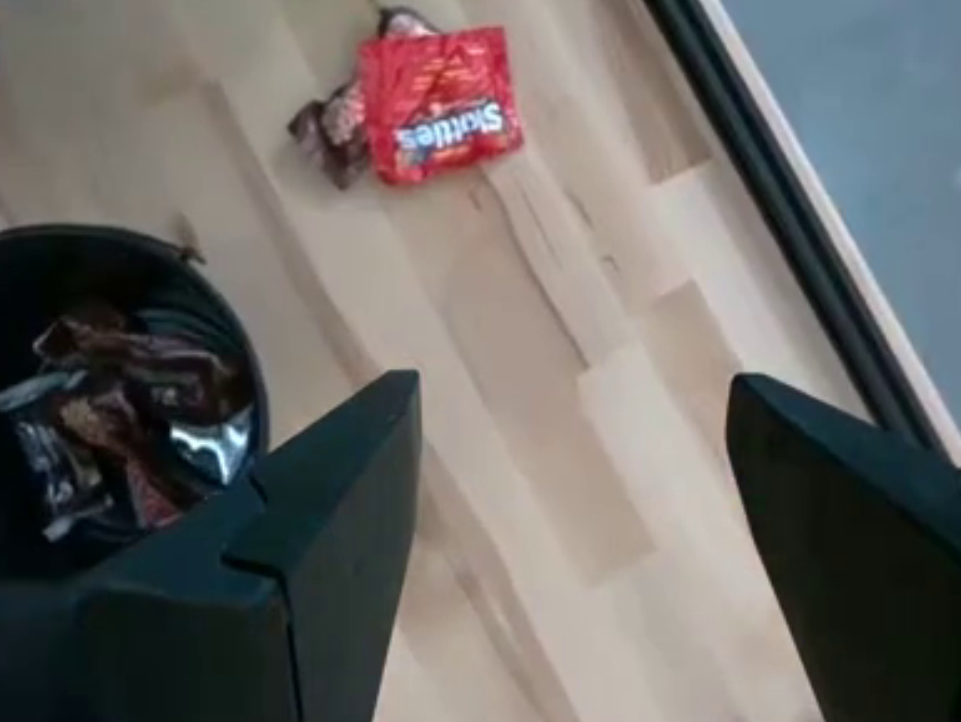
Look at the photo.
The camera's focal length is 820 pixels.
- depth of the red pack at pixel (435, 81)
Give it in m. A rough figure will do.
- Around 0.41 meters.
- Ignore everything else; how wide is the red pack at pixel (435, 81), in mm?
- Around 77 millimeters.
